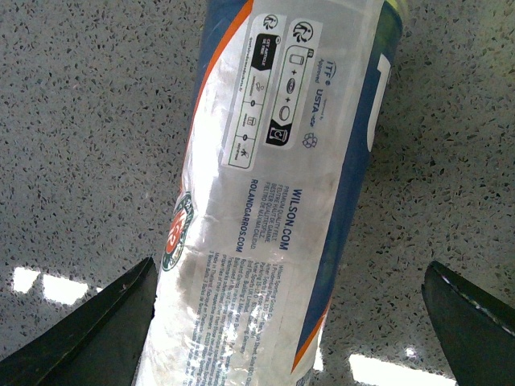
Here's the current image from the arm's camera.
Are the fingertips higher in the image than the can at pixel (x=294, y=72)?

no

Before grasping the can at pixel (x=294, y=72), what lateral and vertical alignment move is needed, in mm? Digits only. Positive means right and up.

(+2, +55)

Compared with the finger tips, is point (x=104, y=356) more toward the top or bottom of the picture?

bottom

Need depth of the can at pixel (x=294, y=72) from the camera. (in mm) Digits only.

91

